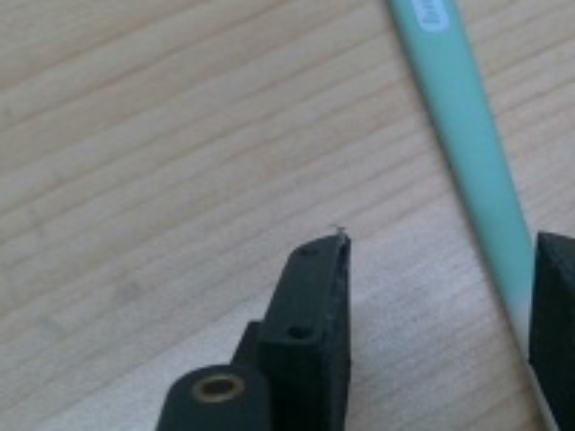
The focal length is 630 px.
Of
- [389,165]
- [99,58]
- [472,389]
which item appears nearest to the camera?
[472,389]

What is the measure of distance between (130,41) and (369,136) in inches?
2.49

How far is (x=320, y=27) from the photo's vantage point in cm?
15.5

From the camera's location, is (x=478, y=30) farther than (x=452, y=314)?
Yes

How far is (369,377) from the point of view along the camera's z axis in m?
0.12

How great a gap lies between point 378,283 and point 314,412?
0.06m

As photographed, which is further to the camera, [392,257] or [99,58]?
[99,58]

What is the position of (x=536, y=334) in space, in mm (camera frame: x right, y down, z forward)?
(39, 19, 92)

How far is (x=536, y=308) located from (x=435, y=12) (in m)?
0.08

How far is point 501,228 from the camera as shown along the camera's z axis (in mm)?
125

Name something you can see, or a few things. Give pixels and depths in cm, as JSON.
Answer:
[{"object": "handle", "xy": [472, 133], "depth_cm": 13.3}]

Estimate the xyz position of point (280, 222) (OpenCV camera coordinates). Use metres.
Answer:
(-0.001, 0.002, 0.136)

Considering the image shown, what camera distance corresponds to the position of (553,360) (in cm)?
8.5

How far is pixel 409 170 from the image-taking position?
0.451 ft

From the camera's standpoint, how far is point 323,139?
14.3 cm

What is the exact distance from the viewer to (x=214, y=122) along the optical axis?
0.15 m

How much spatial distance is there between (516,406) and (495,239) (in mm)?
34

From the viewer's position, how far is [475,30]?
0.15 m
